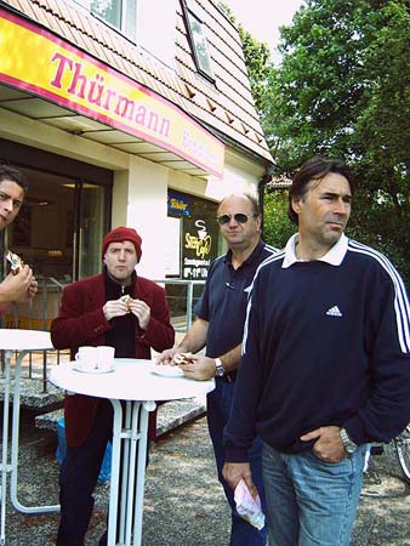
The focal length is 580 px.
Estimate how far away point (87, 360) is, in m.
2.49
